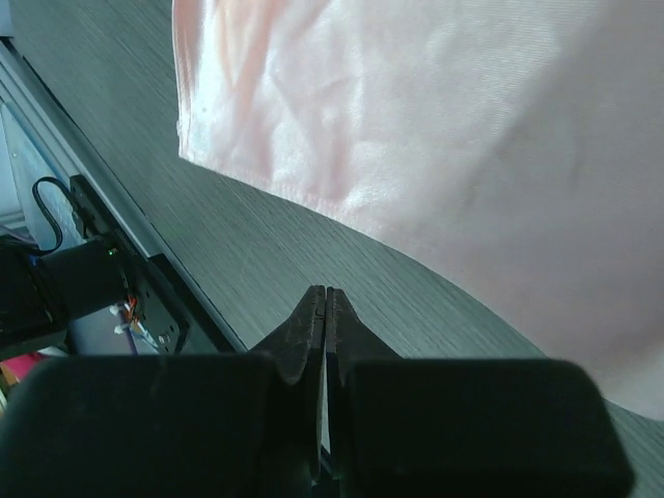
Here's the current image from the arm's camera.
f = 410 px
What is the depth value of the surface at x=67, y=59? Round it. 13 inches.
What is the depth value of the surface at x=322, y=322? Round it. 4 inches.
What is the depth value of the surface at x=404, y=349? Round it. 7 inches.
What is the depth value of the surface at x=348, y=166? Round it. 7 inches.
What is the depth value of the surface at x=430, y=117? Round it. 6 inches.
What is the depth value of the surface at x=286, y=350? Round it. 3 inches.
